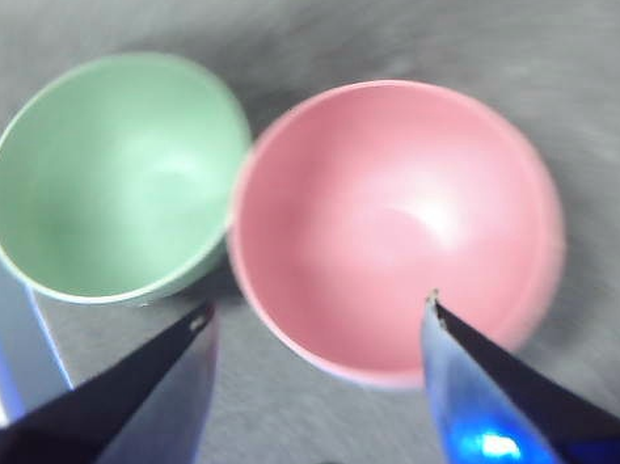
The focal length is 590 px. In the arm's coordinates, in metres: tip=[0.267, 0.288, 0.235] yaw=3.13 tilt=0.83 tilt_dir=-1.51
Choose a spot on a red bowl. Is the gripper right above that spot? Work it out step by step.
Red bowl: pixel (395, 223)
Going straight down, the gripper lands at: (346, 420)
Error right in the picture ≈ 0.031 m
Error up in the picture ≈ 0.105 m
Picture right, in the arm's axes = (cos(yaw), sin(yaw)) = (cos(3.13), sin(3.13)) = (-1.000, 0.012)
Picture up, in the arm's axes = (-sin(yaw), cos(yaw)) = (-0.012, -1.000)
Move = error right * picture right + error up * picture up = 0.031 * (-1.000, 0.012) + 0.105 * (-0.012, -1.000) = (-0.032, -0.105) m
Target = tip + move = (0.267, 0.288) + (-0.032, -0.105) = (0.235, 0.183) m
Distance to move = sqrt((-0.032)^2 + (-0.105)^2) = 0.110 m
Lined up (within 0.02 m)? 0.110 >= 0.02, so no
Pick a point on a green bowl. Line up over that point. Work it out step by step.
Green bowl: pixel (116, 172)
Going straight down, the gripper lands at: (346, 420)
Error right in the picture ≈ -0.150 m
Error up in the picture ≈ 0.153 m
Picture right, in the arm's axes = (cos(yaw), sin(yaw)) = (cos(3.13), sin(3.13)) = (-1.000, 0.012)
Picture up, in the arm's axes = (-sin(yaw), cos(yaw)) = (-0.012, -1.000)
Move = error right * picture right + error up * picture up = -0.150 * (-1.000, 0.012) + 0.153 * (-0.012, -1.000) = (0.148, -0.155) m
Target = tip + move = (0.267, 0.288) + (0.148, -0.155) = (0.415, 0.133) m
Distance to move = sqrt(0.148^2 + (-0.155)^2) = 0.214 m
Lined up before moving (within 0.02 m)? 0.214 >= 0.02, so no
